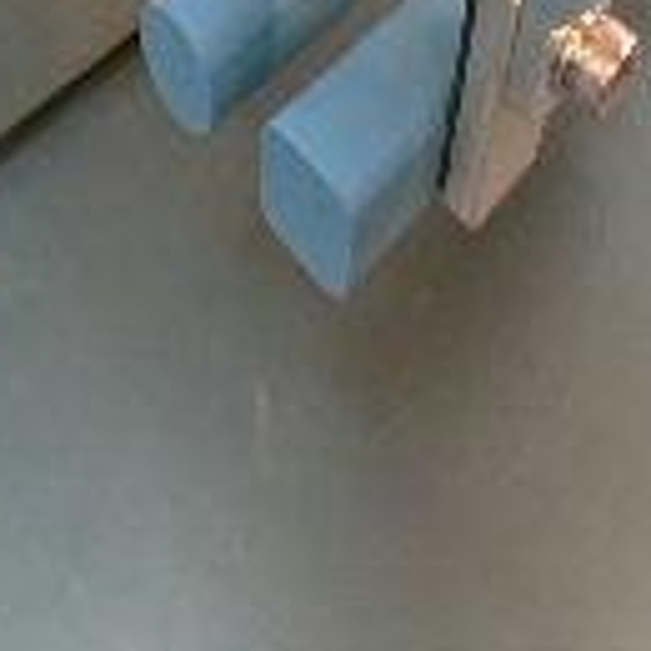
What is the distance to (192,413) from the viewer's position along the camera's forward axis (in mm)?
183

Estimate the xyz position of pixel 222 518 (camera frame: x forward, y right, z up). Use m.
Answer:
(0.174, -0.022, -0.031)

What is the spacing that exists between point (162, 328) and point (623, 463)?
11.0 centimetres

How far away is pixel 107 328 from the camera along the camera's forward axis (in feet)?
0.628

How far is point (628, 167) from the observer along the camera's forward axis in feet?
0.705

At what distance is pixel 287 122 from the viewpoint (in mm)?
126

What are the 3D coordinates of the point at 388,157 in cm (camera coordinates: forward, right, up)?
(12.5, 1.0, 2.0)

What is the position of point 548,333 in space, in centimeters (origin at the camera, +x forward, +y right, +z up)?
(19.4, 5.5, -0.1)

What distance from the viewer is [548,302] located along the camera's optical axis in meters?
0.197

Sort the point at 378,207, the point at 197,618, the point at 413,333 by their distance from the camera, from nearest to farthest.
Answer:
the point at 378,207 → the point at 197,618 → the point at 413,333

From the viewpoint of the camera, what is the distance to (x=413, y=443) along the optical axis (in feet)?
0.597

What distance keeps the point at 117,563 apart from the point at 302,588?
0.129 ft

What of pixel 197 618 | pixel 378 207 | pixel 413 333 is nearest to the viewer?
pixel 378 207

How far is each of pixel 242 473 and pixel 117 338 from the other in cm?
4.1

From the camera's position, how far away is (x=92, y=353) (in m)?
0.189

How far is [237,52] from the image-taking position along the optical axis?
141 mm

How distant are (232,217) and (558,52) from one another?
113 millimetres

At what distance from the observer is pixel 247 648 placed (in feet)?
0.537

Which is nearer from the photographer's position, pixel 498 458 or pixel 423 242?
pixel 498 458

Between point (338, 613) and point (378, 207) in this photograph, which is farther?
point (338, 613)

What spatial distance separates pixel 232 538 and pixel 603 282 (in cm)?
10.3

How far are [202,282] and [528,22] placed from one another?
10.9cm
